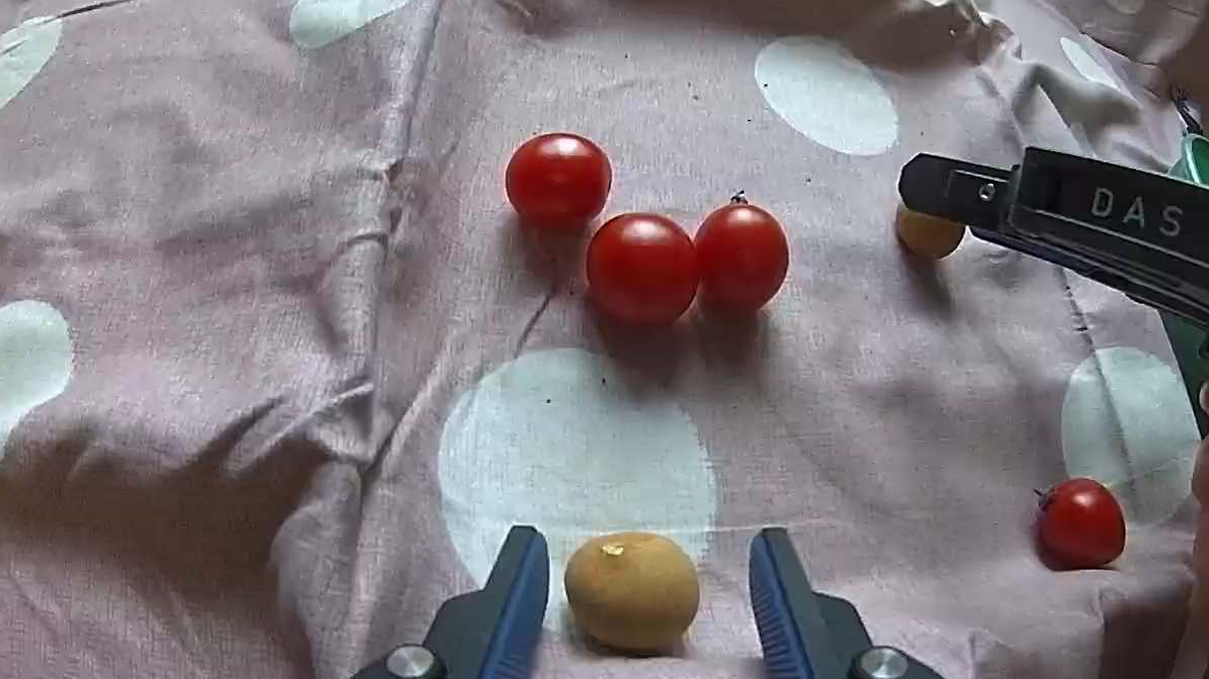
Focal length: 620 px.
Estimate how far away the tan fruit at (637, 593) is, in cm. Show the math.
Actual size ≈ 2.8 cm
Edges: (564, 593), (699, 593)
Size in pixels = 699 - 564 = 135 px
Distance from the camera = focal length * actual size / size in pixels = 620 * 2.8 / 135 = 12.9 cm
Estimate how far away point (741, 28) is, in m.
0.235
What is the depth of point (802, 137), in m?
0.220
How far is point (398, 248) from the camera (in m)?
0.136
